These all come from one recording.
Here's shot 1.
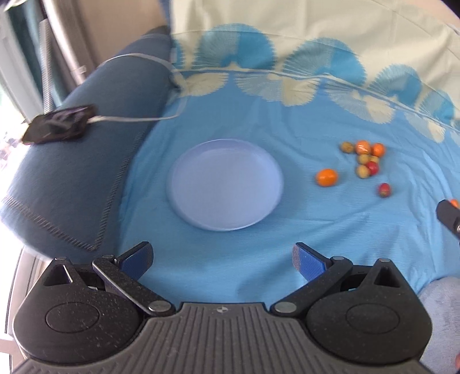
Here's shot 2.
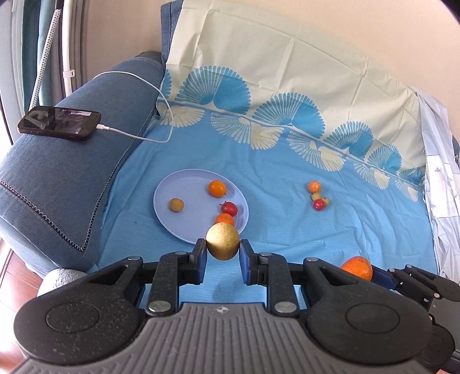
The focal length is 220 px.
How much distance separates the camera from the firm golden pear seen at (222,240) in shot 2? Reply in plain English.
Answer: The firm golden pear seen at (222,240) in shot 2 appears at a camera distance of 134 millimeters.
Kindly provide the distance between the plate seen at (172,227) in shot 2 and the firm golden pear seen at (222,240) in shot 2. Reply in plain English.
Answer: The straight-line distance between the plate seen at (172,227) in shot 2 and the firm golden pear seen at (222,240) in shot 2 is 265 millimeters.
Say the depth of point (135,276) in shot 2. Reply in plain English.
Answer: The distance from the camera to point (135,276) in shot 2 is 79 millimeters.
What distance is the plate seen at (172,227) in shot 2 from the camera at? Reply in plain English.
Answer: Seen from the camera, the plate seen at (172,227) in shot 2 lies at a depth of 380 millimeters.
